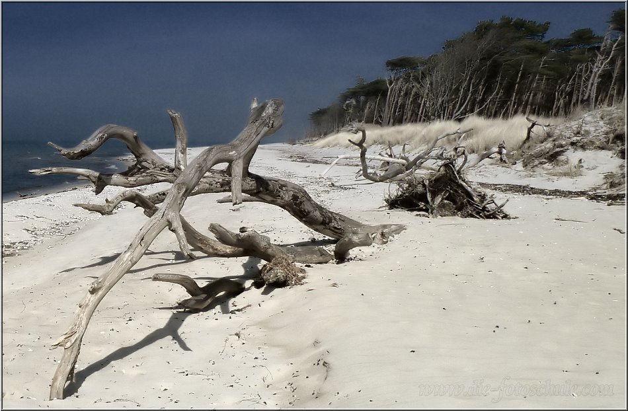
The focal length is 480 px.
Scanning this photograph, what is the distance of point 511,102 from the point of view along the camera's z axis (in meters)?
30.8

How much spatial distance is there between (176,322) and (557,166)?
12.3m

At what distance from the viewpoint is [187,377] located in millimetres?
3455

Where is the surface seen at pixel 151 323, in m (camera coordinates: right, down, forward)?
(-1.52, 1.11, 4.52)

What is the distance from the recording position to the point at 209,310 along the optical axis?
4.90 m

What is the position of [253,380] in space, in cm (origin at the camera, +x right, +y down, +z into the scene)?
(-42, 122, 336)

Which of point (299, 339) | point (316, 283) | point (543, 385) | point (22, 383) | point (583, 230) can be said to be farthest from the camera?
point (583, 230)

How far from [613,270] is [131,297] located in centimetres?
512

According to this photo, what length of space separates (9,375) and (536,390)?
11.2 feet

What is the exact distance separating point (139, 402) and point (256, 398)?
732mm

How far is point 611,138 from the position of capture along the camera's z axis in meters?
13.5

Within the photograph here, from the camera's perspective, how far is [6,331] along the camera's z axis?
4.24 meters

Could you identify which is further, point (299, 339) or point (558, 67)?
point (558, 67)

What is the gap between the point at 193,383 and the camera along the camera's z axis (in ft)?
11.0

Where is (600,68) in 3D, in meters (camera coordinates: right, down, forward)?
(15.90, -7.61, 26.77)

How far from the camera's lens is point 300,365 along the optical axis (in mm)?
3480

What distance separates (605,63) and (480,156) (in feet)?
85.7

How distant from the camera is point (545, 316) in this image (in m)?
3.87

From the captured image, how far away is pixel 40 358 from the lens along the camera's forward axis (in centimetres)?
372

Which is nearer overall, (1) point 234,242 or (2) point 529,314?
(2) point 529,314

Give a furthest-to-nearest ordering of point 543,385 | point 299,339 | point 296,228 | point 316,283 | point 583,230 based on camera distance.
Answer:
1. point 296,228
2. point 583,230
3. point 316,283
4. point 299,339
5. point 543,385

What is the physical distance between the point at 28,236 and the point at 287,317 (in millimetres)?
7480

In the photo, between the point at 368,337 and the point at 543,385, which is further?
the point at 368,337
